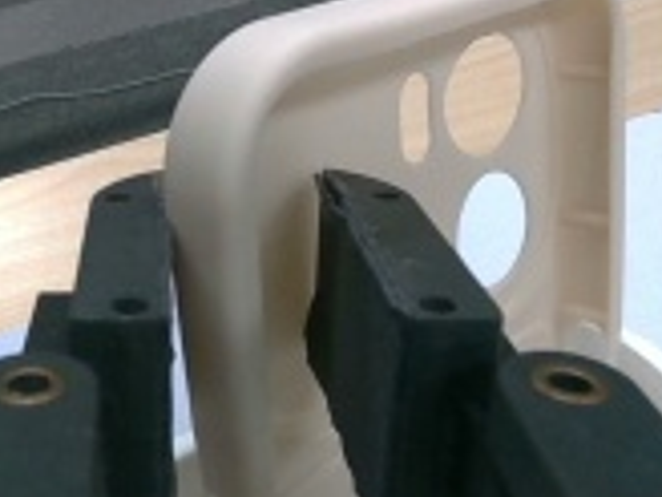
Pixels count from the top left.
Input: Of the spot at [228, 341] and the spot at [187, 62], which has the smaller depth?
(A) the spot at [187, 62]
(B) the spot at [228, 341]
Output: B
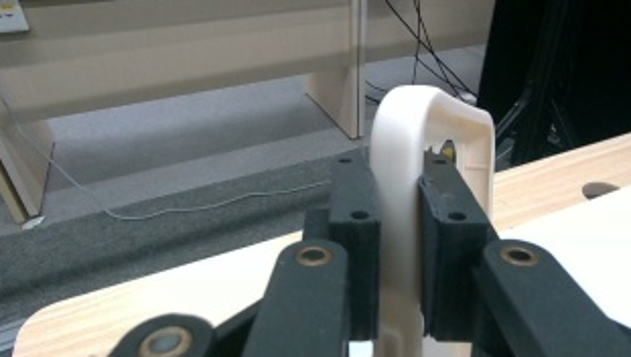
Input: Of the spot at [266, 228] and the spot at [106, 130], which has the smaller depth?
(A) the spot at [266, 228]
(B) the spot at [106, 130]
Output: A
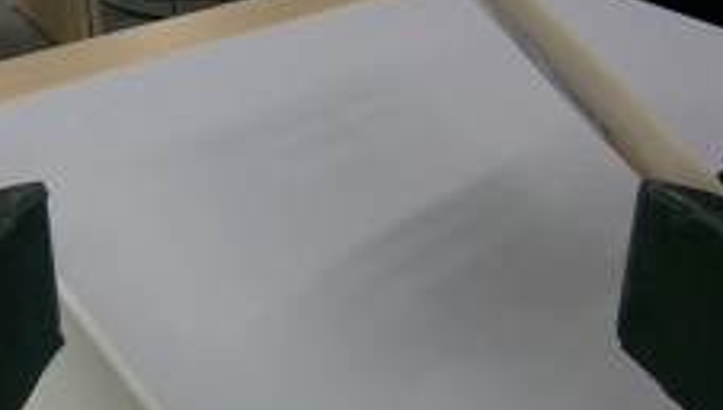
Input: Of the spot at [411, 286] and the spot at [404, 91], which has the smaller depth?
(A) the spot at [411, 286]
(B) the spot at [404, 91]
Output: A
